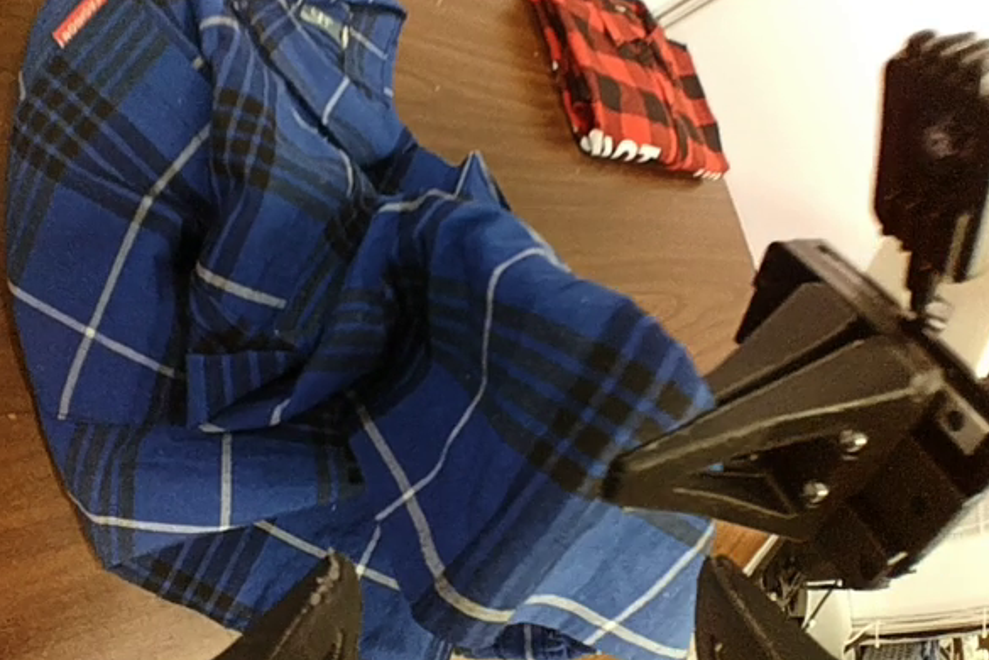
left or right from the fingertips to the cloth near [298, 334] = Left.
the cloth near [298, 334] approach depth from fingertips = 11 centimetres.
